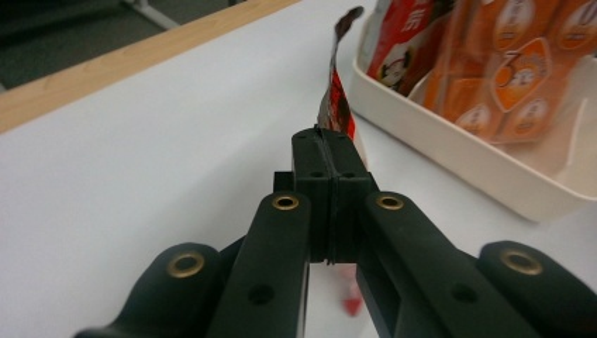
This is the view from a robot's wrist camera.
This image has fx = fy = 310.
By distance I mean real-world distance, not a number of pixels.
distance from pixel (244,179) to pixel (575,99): 12.8 inches
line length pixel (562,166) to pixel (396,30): 8.5 inches
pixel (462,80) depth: 9.6 inches
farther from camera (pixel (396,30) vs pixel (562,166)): Pixel (562,166)
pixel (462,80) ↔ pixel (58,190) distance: 12.5 inches
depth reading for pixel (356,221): 3.5 inches
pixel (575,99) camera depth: 11.6 inches
